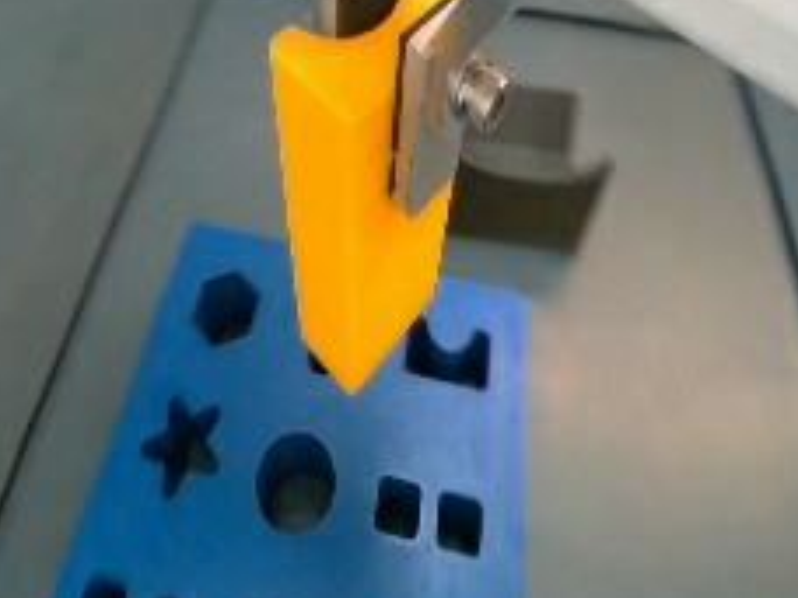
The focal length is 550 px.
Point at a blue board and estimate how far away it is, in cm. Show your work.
Position in the image: (400, 561)
Opposite edges: (103, 465), (523, 465)
Span in pixels = 523 − 103 = 420 px
Physical span ≈ 23.2 cm
Depth = focal length × physical span ÷ span in pixels = 550 × 23.2 ÷ 420 = 30.4 cm
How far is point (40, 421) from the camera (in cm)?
36.5
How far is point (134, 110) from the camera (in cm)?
46.7
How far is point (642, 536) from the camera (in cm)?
33.3
